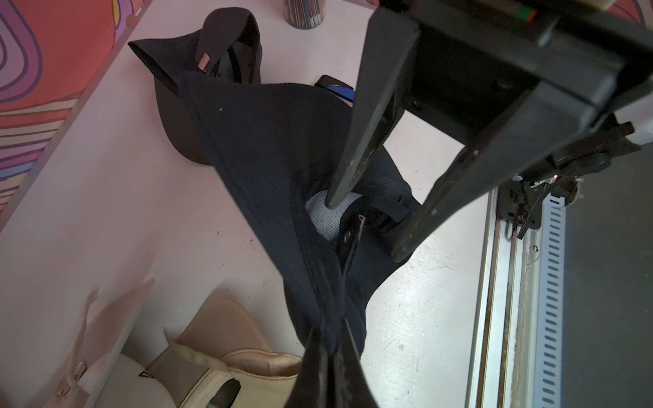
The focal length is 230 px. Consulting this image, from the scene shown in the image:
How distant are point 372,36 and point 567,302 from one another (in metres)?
0.489

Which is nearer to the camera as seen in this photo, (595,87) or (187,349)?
(595,87)

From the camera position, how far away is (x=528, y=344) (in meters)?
0.337

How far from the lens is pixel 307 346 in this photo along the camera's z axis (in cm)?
7.8

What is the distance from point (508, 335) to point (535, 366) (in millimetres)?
49

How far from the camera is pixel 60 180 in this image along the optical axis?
357 millimetres

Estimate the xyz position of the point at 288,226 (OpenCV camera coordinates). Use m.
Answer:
(-0.017, 0.011, 0.098)

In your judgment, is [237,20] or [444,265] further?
[444,265]

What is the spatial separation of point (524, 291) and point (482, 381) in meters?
0.141

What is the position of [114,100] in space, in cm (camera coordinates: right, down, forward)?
(-37.1, -16.3, 39.6)

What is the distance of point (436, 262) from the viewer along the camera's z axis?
35.9 centimetres

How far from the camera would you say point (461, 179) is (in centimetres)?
9.2

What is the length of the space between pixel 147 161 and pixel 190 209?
0.109 m

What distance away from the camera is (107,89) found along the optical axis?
401 mm

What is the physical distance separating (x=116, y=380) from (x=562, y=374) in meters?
0.557

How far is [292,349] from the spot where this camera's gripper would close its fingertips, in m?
0.270

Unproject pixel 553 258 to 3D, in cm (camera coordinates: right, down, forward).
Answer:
(36.6, 8.9, 37.0)

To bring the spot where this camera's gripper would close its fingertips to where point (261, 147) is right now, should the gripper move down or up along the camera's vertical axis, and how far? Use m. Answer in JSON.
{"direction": "up", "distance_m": 0.075}

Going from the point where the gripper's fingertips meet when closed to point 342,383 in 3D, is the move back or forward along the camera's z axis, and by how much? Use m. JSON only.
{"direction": "back", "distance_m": 0.033}

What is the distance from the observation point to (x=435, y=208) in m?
0.099

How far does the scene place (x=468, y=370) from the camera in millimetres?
326

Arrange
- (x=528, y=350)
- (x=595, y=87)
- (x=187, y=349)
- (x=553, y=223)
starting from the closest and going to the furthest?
(x=595, y=87) < (x=187, y=349) < (x=528, y=350) < (x=553, y=223)

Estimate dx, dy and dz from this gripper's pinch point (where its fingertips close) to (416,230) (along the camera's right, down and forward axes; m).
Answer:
(0.041, -0.037, 0.010)

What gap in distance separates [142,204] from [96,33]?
1.043 feet

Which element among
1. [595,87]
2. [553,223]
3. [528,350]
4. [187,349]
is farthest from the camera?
[553,223]

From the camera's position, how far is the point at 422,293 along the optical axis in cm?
34.7

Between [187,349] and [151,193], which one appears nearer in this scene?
[187,349]
